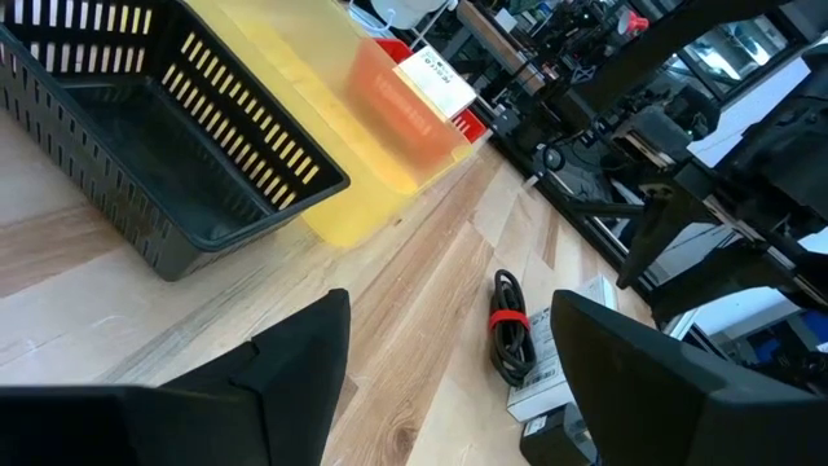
Q1. From the fingertips, how far forward (along the gripper axis) is the black basket at <142, 105>?
(A) 17.3 centimetres (B) 28.7 centimetres
A1. A

Q2. Find: distance between gripper tips and the white box at <545, 392>.
(A) 21.5 centimetres (B) 37.0 centimetres
A2. A

Q3. sideways + vertical offset from gripper axis to the black basket at <142, 105>
(A) left: 18.1 centimetres / up: 4.5 centimetres (B) right: 18.1 centimetres / up: 4.5 centimetres (C) left: 18.1 centimetres / down: 4.5 centimetres (D) right: 18.1 centimetres / down: 4.5 centimetres
A3. A

